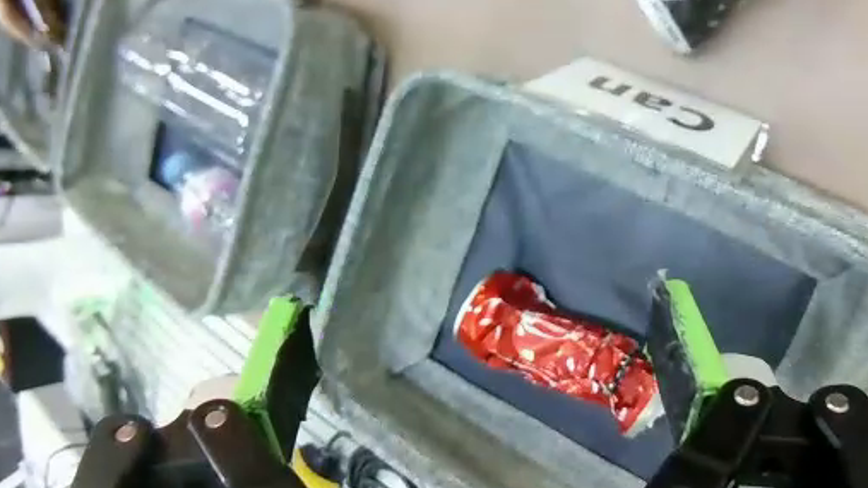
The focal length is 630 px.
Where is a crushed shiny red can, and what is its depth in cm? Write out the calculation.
Pixel: (560, 351)
Edges: (538, 385), (579, 316)
Size in pixels = √((579 − 538)² + (385 − 316)²) = 80 px
True size ≈ 4.6 cm
Depth = focal length × true size ÷ size in pixels = 630 × 4.6 ÷ 80 = 36.2 cm
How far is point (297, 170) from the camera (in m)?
0.385
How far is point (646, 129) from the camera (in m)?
0.284
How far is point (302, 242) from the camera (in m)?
0.403
